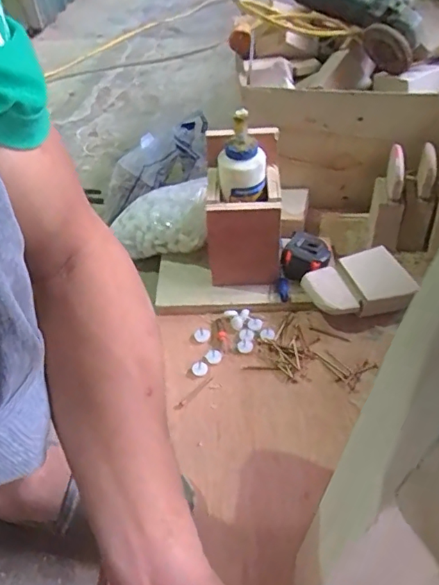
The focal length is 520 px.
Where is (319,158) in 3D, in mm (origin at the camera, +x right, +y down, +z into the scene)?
(162, -218, 852)

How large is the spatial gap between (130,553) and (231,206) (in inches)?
18.10

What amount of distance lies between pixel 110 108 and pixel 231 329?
0.828 metres

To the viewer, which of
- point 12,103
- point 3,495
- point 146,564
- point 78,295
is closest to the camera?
point 12,103

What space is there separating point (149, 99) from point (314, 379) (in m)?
0.976

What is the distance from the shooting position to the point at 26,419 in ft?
1.078

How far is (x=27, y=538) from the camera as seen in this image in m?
0.534

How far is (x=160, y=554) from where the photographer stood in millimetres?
306

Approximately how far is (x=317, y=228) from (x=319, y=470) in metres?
0.472

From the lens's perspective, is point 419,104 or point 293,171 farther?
point 293,171

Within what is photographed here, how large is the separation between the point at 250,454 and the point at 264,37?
773mm

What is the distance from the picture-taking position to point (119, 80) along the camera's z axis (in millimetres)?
1464

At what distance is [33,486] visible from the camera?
468 mm

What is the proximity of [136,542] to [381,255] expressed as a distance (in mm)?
548

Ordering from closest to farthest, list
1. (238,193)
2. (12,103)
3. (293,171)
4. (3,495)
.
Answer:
(12,103) → (3,495) → (238,193) → (293,171)

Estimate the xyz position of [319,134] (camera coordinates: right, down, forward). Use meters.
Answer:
(0.158, -0.250, 0.827)

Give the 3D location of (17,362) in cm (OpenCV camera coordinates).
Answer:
(-11.1, 3.8, 28.2)

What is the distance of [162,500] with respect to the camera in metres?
0.323

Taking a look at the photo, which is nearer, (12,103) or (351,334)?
(12,103)

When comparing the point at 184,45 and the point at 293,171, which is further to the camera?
the point at 184,45

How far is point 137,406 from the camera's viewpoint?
0.339 meters

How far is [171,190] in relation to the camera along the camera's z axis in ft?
2.729

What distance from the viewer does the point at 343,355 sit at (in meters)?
0.666
